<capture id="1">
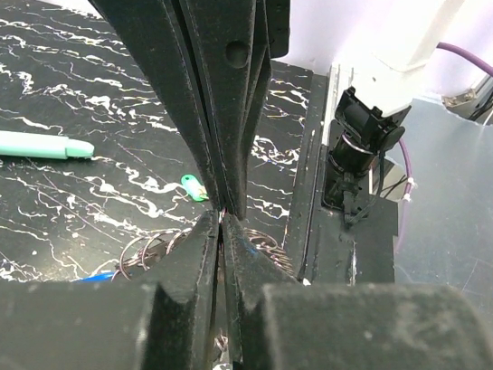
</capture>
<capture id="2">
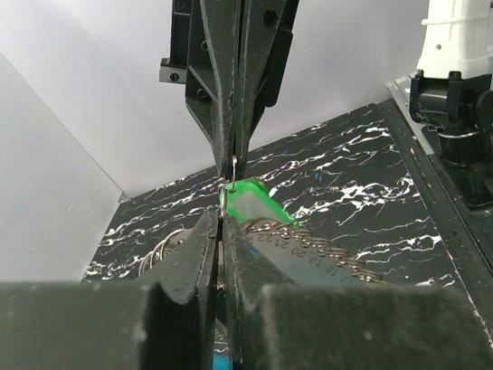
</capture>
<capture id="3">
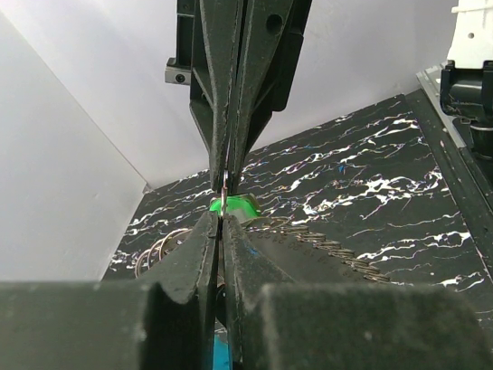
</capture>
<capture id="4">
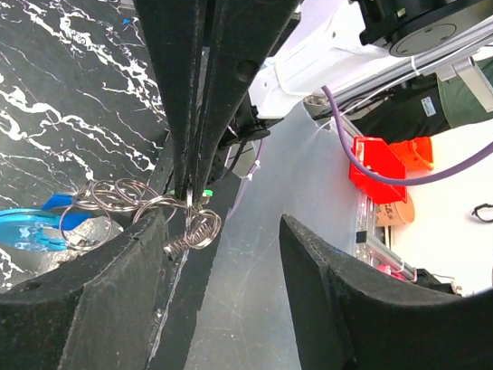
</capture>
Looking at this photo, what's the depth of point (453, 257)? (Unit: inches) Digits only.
87.5
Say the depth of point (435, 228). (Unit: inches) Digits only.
94.3
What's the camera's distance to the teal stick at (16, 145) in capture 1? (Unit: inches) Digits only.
18.3
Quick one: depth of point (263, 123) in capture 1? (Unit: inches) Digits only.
24.5
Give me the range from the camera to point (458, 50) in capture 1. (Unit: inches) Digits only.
15.3
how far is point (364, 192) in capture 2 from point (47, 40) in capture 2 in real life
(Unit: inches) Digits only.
28.4
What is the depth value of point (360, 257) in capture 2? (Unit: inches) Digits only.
19.5
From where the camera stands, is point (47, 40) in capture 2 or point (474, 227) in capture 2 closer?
point (474, 227) in capture 2
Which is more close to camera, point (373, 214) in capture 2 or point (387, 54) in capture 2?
point (373, 214) in capture 2
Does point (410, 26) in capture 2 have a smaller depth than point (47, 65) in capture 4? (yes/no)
no
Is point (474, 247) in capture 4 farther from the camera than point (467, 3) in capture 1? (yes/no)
yes
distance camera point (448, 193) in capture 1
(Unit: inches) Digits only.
23.5
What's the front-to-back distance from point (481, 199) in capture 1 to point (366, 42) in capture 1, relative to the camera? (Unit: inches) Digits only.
5.1
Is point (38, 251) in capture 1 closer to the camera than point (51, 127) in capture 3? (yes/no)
yes
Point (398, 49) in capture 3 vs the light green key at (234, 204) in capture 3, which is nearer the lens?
light green key at (234, 204) in capture 3
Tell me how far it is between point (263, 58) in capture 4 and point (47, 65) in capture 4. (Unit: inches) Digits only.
17.5
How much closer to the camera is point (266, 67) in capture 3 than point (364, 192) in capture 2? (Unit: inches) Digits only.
16.3
